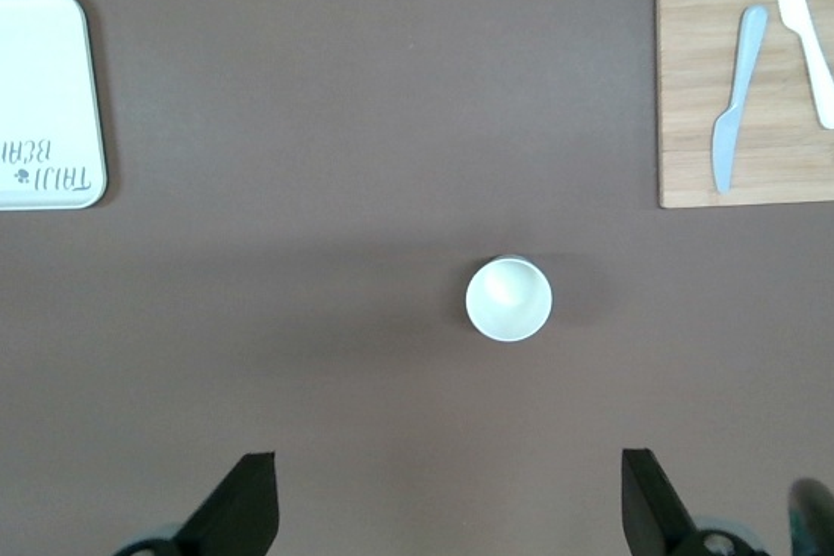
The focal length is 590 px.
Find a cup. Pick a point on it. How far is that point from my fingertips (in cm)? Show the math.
Where the fingertips would meet: pixel (449, 459), depth ≈ 16.4 cm
Cup: pixel (509, 293), depth ≈ 58.2 cm
Ahead = object depth - fingertip depth = 58.2 - 16.4 = 41.8 cm
Right of the fingertips ≈ 3.2 cm
Down from the fingertips ≈ -1.3 cm
Distance = √(ahead² + right² + down²) = √(41.8² + 3.2² + (-1.3)²) = 41.9 cm
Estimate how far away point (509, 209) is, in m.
0.593
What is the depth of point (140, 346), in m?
0.638
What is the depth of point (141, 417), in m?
0.651
